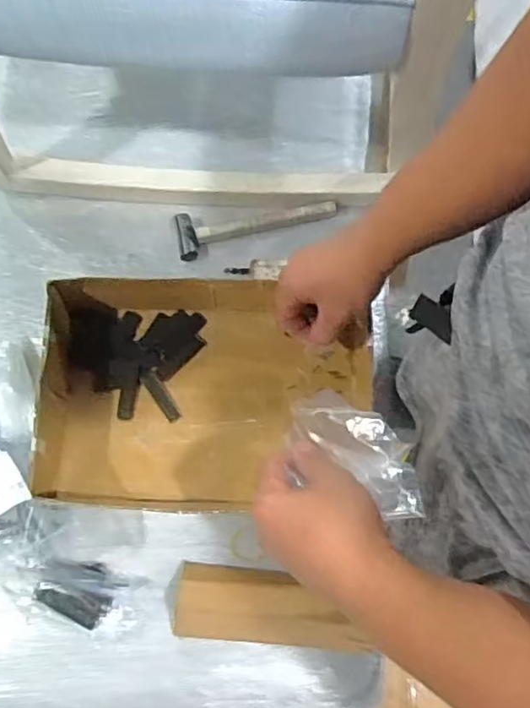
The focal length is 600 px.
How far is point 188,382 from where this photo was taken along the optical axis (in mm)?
632

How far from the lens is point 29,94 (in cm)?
74.5

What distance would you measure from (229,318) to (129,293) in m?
0.105

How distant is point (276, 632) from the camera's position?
54.9cm

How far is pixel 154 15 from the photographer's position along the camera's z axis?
20.03 inches

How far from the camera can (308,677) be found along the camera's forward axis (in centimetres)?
55.8

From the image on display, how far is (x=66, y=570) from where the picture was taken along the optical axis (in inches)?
22.55

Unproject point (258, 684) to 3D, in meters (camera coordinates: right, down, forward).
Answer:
(-0.006, 0.317, 0.558)

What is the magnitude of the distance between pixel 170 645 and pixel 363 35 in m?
0.568

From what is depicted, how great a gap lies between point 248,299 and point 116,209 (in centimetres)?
19.8

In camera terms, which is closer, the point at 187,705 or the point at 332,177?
the point at 187,705

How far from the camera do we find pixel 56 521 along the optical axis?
22.27 inches

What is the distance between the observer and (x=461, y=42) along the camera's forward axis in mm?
537

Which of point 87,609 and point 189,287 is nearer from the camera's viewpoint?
point 87,609

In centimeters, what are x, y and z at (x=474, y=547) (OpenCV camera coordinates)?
(15.4, 14.2, 42.3)

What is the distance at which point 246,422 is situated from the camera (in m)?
0.619

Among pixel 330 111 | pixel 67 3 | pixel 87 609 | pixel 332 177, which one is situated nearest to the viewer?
pixel 67 3

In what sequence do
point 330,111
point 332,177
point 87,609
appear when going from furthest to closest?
point 330,111 > point 332,177 > point 87,609

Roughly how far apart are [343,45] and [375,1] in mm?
45

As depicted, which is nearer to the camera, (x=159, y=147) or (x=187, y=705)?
(x=187, y=705)

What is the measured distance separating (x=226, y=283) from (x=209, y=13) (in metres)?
0.228

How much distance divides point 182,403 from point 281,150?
0.326m

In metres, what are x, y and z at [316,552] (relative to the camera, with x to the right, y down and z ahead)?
(0.032, 0.124, 0.366)
